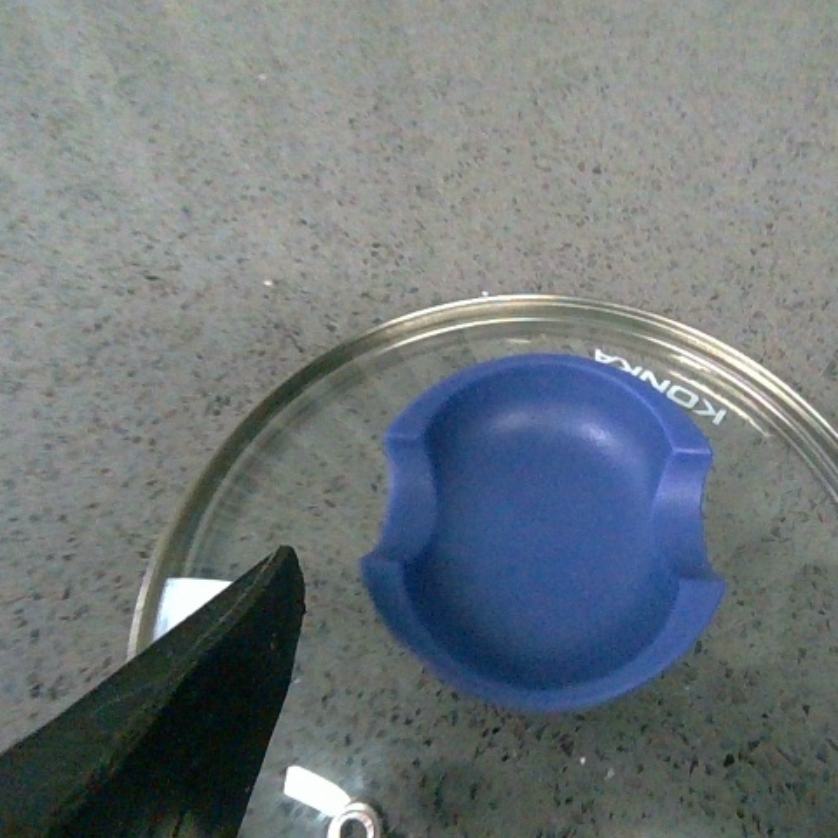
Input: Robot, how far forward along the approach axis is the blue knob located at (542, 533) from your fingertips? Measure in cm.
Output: 1.2 cm.
